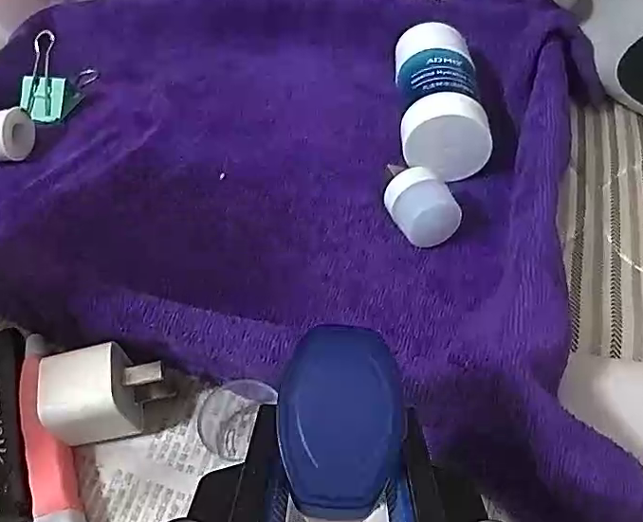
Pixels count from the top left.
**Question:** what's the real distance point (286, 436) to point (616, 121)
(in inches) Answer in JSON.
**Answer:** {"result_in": 9}

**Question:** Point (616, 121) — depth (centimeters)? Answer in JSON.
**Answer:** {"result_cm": 26}

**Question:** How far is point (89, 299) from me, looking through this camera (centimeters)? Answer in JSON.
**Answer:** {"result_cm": 18}

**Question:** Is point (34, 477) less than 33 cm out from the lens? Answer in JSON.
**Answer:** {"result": true}

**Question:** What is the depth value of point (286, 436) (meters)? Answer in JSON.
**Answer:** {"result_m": 0.11}

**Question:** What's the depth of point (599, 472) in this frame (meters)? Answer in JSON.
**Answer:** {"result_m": 0.13}

